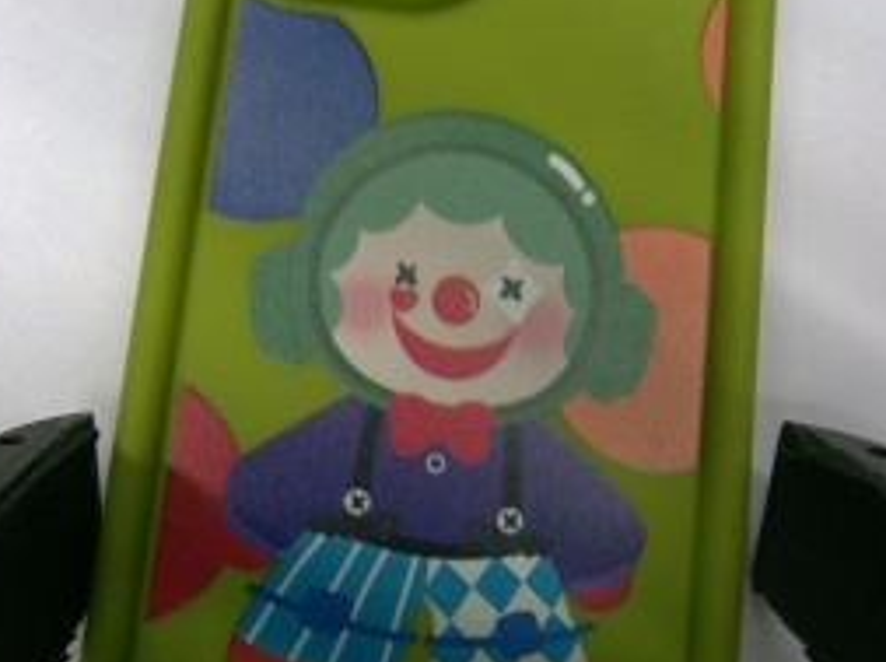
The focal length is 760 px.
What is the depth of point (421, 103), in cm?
9.6
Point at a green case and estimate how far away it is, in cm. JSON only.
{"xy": [411, 621], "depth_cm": 8.8}
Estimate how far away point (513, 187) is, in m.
0.094
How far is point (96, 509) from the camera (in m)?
0.084
